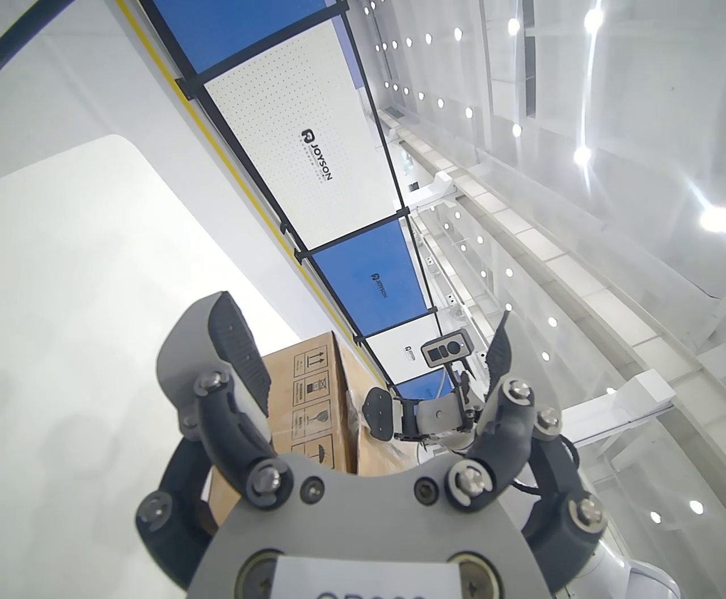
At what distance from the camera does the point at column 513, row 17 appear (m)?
It's roughly 4.20 m from the lens.
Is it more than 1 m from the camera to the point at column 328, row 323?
yes
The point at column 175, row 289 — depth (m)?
About 0.35 m.
